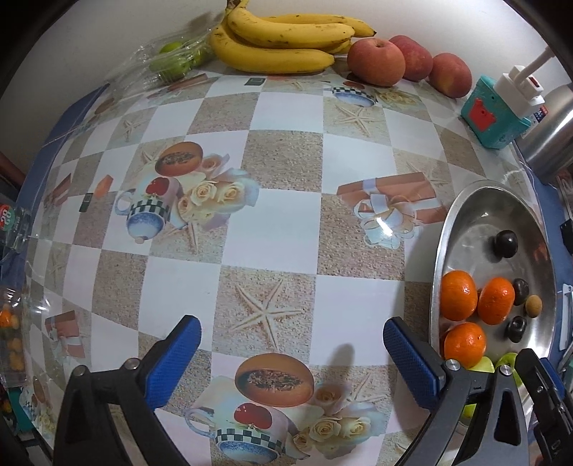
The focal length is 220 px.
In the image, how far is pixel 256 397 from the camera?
0.412 feet

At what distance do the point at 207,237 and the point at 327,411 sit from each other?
0.152 m

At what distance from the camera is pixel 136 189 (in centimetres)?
16.7

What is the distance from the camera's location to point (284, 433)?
4.59 inches

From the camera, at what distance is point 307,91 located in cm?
19.1

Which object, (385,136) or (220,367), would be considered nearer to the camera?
(220,367)

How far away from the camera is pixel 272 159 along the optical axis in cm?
16.9

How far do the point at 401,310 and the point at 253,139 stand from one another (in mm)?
183

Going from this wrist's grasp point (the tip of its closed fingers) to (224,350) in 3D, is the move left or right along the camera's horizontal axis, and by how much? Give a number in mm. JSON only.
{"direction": "left", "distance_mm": 45}

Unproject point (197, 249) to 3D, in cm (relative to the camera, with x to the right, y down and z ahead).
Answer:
(-6.8, -0.2, 15.3)

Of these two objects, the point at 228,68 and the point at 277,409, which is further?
the point at 228,68

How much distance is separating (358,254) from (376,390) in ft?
0.331

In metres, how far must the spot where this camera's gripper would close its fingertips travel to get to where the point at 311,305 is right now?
0.019

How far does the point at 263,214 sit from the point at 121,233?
5.29 inches

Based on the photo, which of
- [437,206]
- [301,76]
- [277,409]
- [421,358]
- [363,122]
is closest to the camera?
[421,358]

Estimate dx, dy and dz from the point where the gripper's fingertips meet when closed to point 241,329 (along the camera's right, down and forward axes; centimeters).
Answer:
(-3.2, 1.7, 0.8)

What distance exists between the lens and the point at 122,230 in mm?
157

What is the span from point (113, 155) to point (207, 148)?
0.452ft

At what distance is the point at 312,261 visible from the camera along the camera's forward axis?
150 millimetres

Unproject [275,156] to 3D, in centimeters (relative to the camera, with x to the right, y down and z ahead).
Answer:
(-1.2, -7.9, 16.9)

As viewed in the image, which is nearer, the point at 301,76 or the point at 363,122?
the point at 363,122

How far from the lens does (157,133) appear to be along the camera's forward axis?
0.600ft

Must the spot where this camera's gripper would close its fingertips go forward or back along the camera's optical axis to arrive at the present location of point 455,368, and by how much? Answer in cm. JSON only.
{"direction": "back", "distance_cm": 7.1}

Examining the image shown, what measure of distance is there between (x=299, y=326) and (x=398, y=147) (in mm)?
180

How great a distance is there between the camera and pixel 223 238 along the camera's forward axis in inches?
6.09

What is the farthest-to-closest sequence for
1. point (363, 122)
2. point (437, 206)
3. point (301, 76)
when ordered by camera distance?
point (301, 76)
point (363, 122)
point (437, 206)

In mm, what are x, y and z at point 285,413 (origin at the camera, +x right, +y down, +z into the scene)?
(-3, 111, 122)
